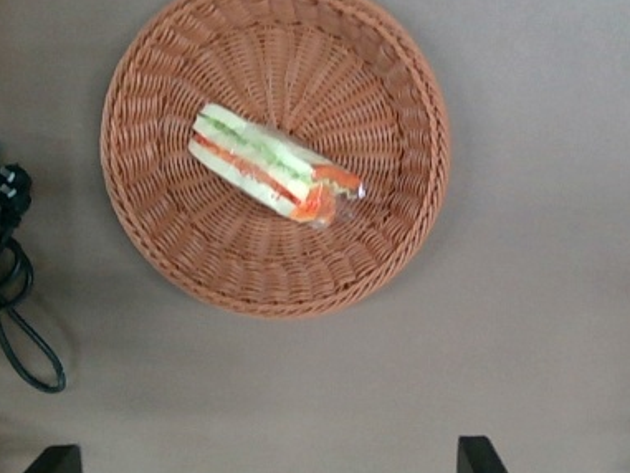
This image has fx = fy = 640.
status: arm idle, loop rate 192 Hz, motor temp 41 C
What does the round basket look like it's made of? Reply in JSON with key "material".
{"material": "woven wicker"}
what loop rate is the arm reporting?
The arm is reporting a loop rate of 192 Hz.
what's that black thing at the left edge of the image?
It's a black cable, looped up, with what looks like a plug at the top.
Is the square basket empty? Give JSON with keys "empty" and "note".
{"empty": false, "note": "The basket is round, not square, and there's a wrapped sandwich in it."}
need distance the basket seen at (166, 224) to the spot at (278, 278)
Tell me briefly.
Roughly 113 millimeters.
